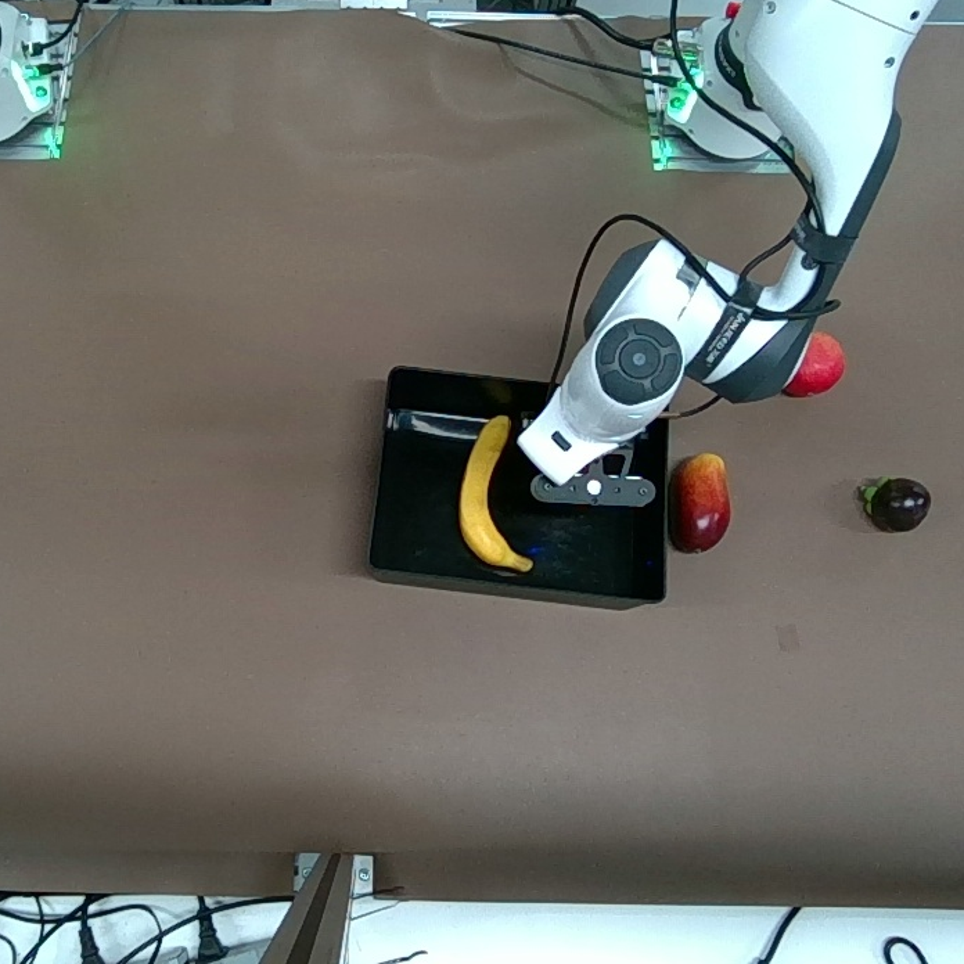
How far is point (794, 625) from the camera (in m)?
1.049
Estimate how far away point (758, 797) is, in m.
0.988
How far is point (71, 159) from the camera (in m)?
1.261
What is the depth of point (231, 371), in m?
1.154
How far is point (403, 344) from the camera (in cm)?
116.6
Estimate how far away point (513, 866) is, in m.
0.965
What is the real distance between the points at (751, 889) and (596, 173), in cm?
90.6
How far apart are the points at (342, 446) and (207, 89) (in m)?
0.575
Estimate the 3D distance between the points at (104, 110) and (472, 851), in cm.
108.2
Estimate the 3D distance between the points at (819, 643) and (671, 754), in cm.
22.2
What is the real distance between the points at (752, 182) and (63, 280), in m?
0.949
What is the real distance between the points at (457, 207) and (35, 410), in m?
0.618
